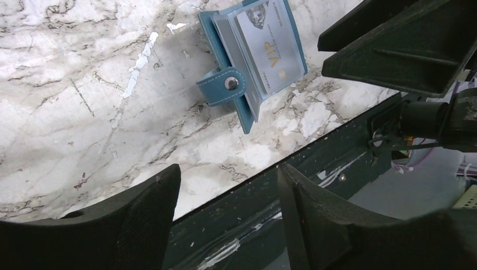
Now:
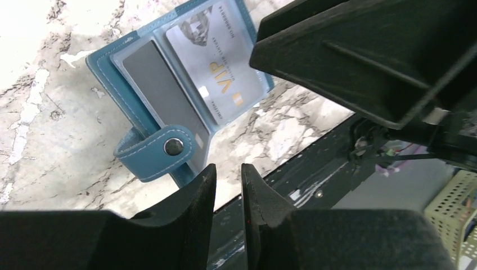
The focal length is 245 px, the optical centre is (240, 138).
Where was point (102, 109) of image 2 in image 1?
[186, 67]
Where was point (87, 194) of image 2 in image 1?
[167, 134]
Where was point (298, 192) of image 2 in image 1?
[324, 172]
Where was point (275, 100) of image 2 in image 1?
[308, 84]
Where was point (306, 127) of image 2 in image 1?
[331, 113]
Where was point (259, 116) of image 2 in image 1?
[295, 95]
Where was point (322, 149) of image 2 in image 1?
[344, 136]
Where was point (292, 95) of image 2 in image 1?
[320, 82]
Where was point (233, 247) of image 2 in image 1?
[269, 214]
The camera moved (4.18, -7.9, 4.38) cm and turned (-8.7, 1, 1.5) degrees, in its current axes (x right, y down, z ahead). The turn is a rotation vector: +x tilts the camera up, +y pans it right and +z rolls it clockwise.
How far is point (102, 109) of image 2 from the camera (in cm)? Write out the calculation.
Match in image 1: (186, 67)
Lens distortion: small
Corrected for the turn = (186, 67) rotated by (8.7, -1, -1.5) degrees = (176, 26)
Parallax in y = 26 - 109 = -83 px
Pixels from centre = 26 - 138 = -112 px
Depth = (focal length · move down - pixels from centre · move ahead) / parallax = (245 · (-7.9) - (-112) · 4.38) / (-83) = (-1935.5 - (-490.56)) / (-83) = -1444.94 / (-83) = 17.4 cm
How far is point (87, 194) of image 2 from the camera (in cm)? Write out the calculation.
Match in image 1: (167, 134)
Lens distortion: small
Corrected for the turn = (167, 134) rotated by (8.7, -1, -1.5) degrees = (161, 98)
Parallax in y = 98 - 194 = -96 px
Pixels from centre = 98 - 138 = -40 px
Depth = (focal length · move down - pixels from centre · move ahead) / parallax = (245 · (-7.9) - (-40) · 4.38) / (-96) = (-1935.5 - (-175.2)) / (-96) = -1760.3 / (-96) = 18.3 cm
